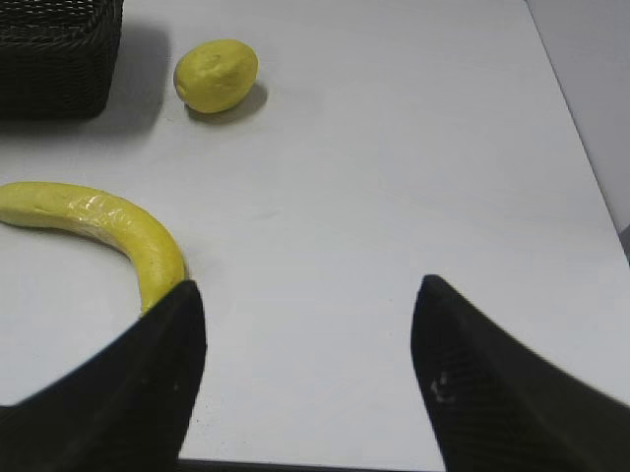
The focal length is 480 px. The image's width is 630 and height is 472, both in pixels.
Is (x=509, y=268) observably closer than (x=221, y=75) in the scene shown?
Yes

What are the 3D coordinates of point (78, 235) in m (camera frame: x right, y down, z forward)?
(-0.202, 0.015, 0.410)

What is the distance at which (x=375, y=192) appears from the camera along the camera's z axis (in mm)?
453

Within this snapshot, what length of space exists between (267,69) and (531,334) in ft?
1.30

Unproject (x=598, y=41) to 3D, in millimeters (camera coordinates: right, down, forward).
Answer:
(295, -185, 509)

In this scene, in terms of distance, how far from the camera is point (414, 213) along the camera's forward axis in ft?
1.43

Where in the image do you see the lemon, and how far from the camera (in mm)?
(217, 74), 469 mm

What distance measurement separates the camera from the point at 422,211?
439 mm

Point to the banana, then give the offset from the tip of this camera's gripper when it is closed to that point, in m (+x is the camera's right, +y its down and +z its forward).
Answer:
[107,231], offset (-0.159, -0.015, 0.249)

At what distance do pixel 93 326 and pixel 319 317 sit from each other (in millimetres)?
168

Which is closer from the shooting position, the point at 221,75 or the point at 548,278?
the point at 548,278

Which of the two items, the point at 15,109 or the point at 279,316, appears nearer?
the point at 279,316

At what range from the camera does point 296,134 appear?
0.50 m

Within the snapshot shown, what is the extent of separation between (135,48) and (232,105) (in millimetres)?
173

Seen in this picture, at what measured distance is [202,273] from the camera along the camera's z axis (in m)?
0.39

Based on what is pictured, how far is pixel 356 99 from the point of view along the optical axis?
0.54 m

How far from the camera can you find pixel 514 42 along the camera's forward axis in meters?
0.62

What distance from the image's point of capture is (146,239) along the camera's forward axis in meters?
0.36

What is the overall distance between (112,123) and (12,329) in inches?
8.98
